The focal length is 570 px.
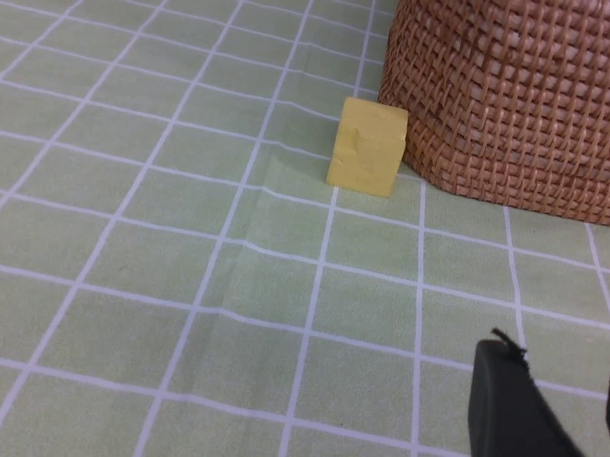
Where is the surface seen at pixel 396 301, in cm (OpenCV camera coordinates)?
(4.1, 3.3, 25.1)

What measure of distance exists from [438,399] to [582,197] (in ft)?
0.491

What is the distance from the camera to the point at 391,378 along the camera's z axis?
22.3 centimetres

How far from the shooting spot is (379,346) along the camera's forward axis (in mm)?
233

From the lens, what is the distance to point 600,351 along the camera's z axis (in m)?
0.251

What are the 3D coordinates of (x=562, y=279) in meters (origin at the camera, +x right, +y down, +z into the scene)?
(0.128, 0.025, 0.278)

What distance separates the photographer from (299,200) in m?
0.287

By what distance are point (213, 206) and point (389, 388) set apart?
0.118m

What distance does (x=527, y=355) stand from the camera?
243 mm

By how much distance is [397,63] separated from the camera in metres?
0.311

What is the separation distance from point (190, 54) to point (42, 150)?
119 millimetres

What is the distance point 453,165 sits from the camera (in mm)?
297

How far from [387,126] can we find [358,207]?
43mm

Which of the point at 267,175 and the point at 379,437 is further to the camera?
the point at 267,175

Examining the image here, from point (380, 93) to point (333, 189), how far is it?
3.03 inches

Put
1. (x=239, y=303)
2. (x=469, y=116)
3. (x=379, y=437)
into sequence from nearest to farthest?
(x=379, y=437)
(x=239, y=303)
(x=469, y=116)

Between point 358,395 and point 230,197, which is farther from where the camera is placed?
point 230,197

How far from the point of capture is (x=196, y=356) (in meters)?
0.217

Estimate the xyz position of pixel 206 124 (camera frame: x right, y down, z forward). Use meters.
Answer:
(-0.053, -0.057, 0.318)

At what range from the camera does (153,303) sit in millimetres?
231

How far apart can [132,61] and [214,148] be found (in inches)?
3.54

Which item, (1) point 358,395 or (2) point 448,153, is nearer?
(1) point 358,395

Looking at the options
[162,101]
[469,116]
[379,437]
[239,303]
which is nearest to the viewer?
[379,437]
